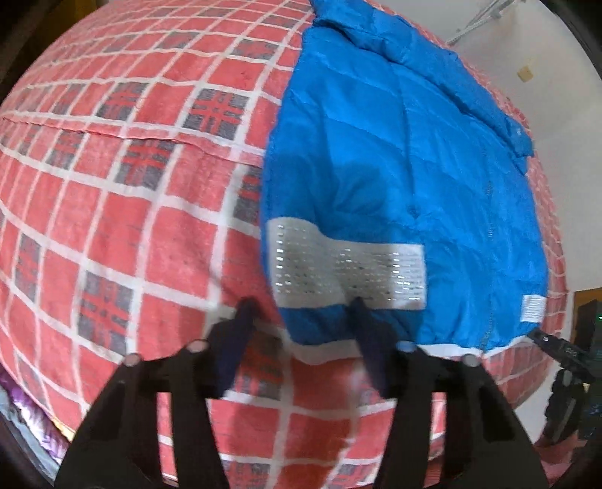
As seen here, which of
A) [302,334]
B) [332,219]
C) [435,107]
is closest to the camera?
[302,334]

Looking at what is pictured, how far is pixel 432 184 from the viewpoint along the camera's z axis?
0.15m

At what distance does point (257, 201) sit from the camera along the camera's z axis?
0.438ft

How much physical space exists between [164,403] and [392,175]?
0.667ft

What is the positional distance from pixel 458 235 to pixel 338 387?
5.38 inches

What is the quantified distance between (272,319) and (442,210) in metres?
0.14

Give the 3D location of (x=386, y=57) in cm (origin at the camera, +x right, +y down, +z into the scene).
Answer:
(10.1, -22.5, 19.0)

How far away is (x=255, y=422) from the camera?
10.7 centimetres

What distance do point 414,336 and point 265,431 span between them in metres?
0.11

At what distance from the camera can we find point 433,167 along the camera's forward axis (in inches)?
6.07

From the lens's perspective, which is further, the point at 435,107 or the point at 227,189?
the point at 435,107

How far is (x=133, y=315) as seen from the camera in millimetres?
102

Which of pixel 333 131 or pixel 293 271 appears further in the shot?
pixel 333 131

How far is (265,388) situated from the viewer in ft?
0.37

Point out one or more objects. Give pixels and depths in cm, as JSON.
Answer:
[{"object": "blue jacket", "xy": [395, 181], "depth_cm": 13.9}, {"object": "red checked blanket", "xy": [131, 188], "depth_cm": 11.3}]

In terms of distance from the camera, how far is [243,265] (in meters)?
0.12

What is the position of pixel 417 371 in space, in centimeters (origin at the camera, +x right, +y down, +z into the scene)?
(3.8, 4.0, 6.1)

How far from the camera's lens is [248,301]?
0.377 ft
